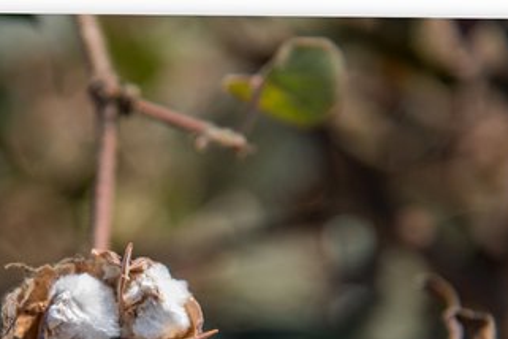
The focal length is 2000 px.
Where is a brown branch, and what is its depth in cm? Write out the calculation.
Position in the image: (103, 129)
Opposite edges: (95, 16), (106, 247)
Span in pixels = sqrt((106 - 95)^2 + (247 - 16)^2) = 231 px
Real span: about 6.3 cm
Distance from the camera = focal length * real span / span in pixels = 2000 * 6.3 / 231 = 54.5 cm
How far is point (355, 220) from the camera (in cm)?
69.7
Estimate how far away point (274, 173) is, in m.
0.713
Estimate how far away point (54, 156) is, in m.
0.741
